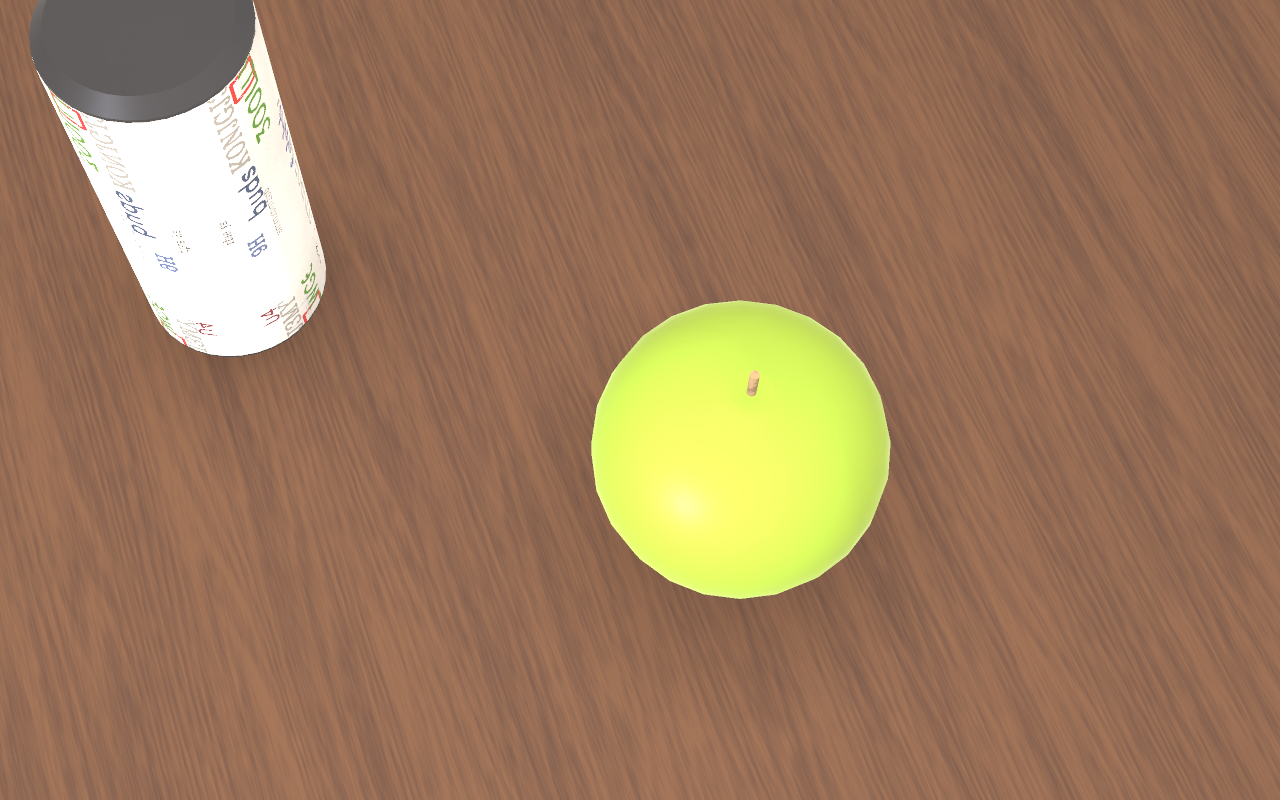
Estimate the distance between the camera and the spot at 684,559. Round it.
46 cm
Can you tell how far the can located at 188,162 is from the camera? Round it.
43 cm
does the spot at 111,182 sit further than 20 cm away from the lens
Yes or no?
yes
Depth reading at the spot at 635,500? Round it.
46 cm
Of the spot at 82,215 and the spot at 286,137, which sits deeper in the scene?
the spot at 82,215
